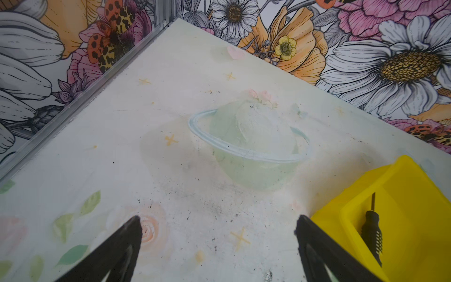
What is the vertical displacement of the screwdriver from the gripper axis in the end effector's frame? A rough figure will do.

6 inches down

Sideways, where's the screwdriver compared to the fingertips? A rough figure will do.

10 inches to the right

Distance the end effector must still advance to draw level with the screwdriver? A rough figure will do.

around 4 inches

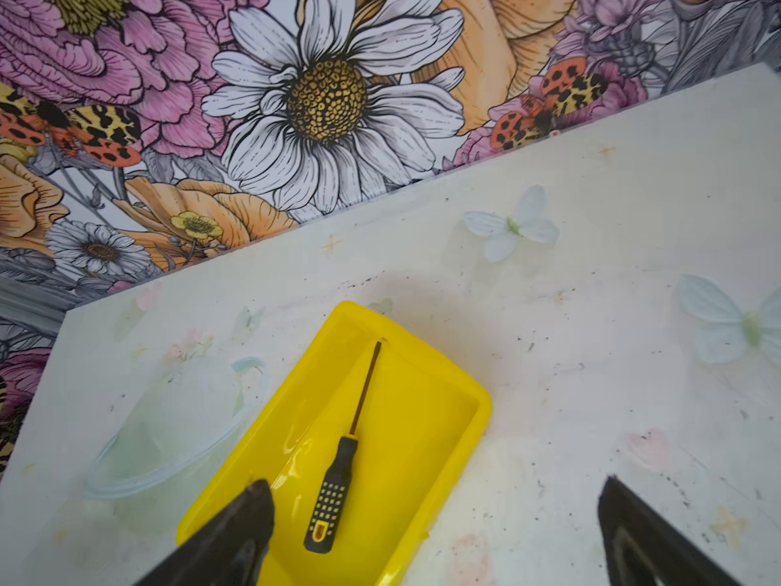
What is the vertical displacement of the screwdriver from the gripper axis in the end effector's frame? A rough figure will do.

8 inches down

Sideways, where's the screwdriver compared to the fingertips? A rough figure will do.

4 inches to the left

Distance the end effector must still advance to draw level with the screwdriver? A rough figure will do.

around 6 inches

